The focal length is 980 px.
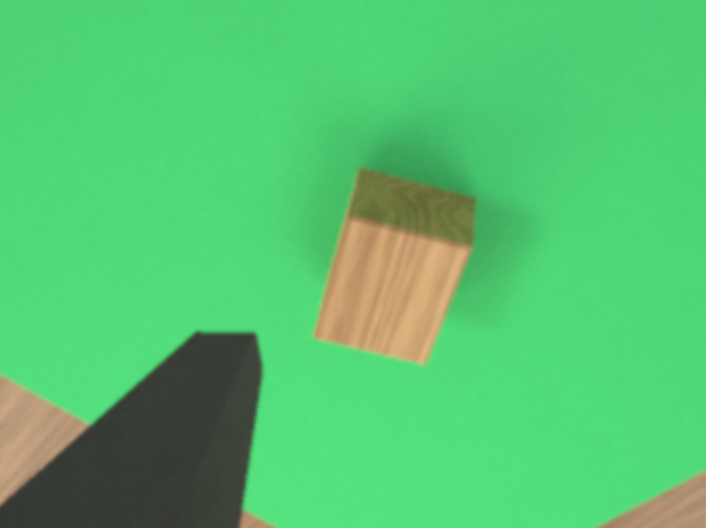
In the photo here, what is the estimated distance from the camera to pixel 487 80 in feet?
1.01

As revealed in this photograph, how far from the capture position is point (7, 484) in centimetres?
48.9

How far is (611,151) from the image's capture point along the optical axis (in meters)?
0.32

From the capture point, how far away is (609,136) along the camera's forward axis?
315 mm

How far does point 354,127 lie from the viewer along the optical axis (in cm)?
32.7

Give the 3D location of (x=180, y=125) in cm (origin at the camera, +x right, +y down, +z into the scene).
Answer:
(-5.7, -4.7, 33.7)

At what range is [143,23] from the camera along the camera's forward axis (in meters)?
0.31

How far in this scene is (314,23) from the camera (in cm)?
30.4

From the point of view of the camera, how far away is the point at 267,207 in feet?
1.17

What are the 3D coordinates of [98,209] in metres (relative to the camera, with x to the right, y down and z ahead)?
(-0.091, -0.020, 0.367)
